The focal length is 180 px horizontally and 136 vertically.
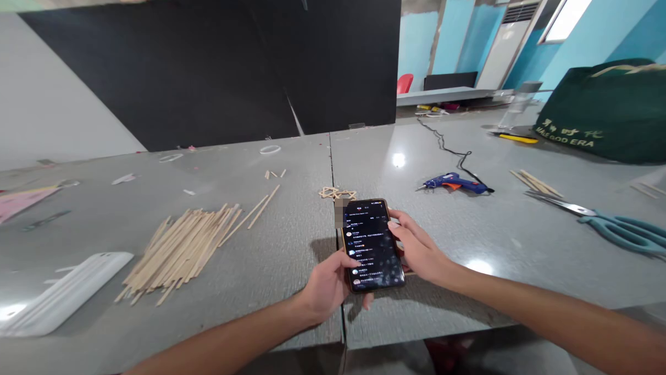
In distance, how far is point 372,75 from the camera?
0.691m

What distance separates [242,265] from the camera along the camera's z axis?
0.361 metres

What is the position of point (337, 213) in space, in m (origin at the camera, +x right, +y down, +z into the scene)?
(0.008, 0.056, 0.294)

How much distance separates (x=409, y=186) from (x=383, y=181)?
0.075 m

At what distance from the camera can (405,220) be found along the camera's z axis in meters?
0.259

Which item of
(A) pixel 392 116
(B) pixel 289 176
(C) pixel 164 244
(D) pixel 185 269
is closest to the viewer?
(D) pixel 185 269

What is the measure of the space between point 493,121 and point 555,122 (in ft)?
0.737

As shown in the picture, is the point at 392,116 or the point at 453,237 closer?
the point at 453,237

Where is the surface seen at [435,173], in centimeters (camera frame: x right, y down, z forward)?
(29.5, -5.4, 48.0)

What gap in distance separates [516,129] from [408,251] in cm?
85.7

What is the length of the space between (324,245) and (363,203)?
15.3cm

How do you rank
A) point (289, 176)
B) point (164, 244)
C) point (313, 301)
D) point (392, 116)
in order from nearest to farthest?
point (313, 301) < point (164, 244) < point (289, 176) < point (392, 116)

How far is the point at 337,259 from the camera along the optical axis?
0.228m

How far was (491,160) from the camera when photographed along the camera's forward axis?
49.3cm

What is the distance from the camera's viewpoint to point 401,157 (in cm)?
58.3

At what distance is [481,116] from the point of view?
792mm

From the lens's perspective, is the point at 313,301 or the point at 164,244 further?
the point at 164,244

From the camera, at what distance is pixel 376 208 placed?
0.906 ft

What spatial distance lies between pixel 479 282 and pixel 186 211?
667 millimetres

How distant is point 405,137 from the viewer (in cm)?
70.2

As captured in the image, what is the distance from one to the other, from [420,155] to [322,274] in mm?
550

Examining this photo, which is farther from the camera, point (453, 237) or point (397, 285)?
point (453, 237)

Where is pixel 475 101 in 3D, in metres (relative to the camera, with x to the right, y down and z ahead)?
(0.817, -0.650, 0.928)
